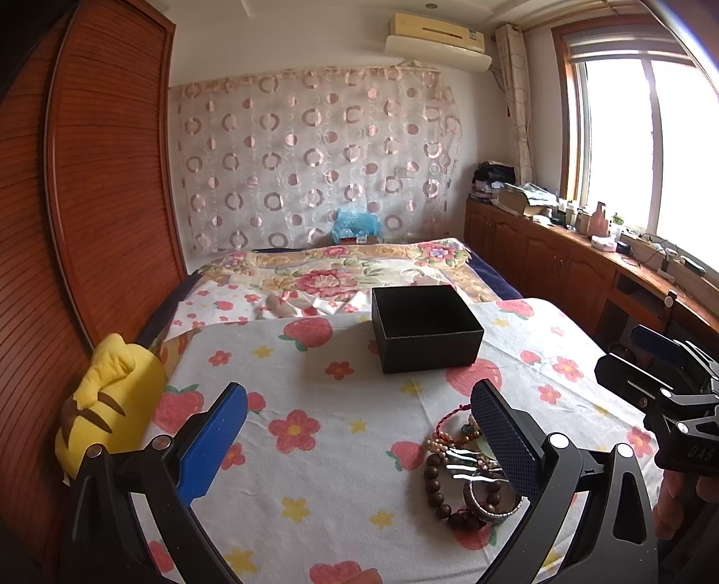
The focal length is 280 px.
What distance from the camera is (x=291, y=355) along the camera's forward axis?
37.2 centimetres

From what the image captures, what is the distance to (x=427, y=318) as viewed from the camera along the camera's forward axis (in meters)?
0.431

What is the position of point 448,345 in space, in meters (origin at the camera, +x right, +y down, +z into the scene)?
(0.108, 0.048, 0.322)

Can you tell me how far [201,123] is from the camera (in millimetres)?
1518

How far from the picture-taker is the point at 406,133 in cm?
182.7

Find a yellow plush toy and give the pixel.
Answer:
[106, 404]

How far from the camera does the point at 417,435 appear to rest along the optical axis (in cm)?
25.8

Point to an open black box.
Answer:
(426,328)

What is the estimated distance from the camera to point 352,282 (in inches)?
47.44

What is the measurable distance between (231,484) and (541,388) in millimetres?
378

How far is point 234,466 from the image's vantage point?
0.719ft

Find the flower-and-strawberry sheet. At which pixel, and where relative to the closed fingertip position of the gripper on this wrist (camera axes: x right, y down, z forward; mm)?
(314, 484), offset (-40, 128, 80)

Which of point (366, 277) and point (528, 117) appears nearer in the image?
point (366, 277)

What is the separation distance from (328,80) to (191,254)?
1.790m

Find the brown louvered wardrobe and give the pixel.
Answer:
(80, 216)

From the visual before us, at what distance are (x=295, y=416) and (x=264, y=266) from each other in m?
1.184

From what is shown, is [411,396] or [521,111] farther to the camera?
[521,111]

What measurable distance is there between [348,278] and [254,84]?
67.51 inches

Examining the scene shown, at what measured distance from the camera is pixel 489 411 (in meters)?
0.091

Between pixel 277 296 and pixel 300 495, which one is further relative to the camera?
pixel 277 296

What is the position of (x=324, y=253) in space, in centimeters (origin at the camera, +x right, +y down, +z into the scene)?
(-18.9, -28.2, 147.0)
